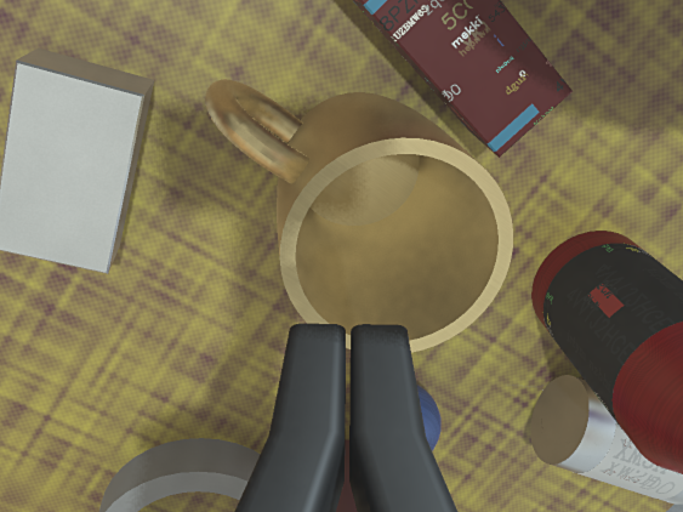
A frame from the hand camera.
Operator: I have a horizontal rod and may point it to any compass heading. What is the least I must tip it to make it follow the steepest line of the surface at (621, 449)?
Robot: ~16 deg
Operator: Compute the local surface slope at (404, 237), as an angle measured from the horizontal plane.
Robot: ~84 deg
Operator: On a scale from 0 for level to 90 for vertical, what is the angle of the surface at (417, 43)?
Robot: ~0 deg
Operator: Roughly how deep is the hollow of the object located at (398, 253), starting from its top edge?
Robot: ~4 inches
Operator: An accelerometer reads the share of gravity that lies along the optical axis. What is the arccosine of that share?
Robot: ~25 deg
